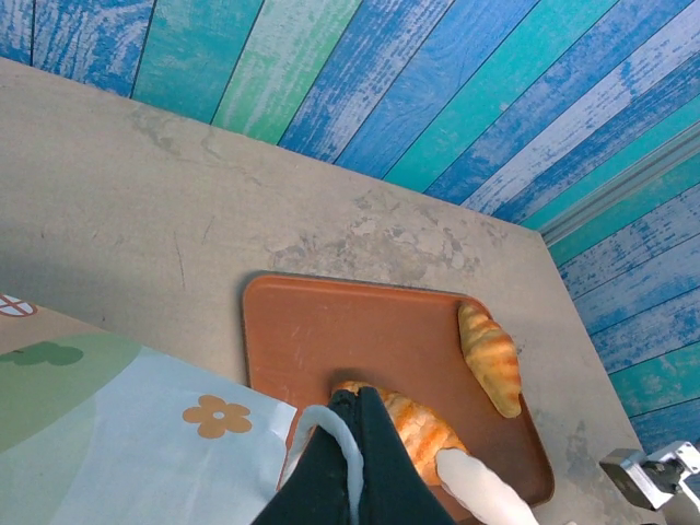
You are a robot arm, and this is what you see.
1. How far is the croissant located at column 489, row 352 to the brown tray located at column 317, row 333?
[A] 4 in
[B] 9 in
B
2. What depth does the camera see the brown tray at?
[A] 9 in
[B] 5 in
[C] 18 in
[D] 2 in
C
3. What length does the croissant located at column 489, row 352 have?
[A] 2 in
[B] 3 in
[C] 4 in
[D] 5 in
D
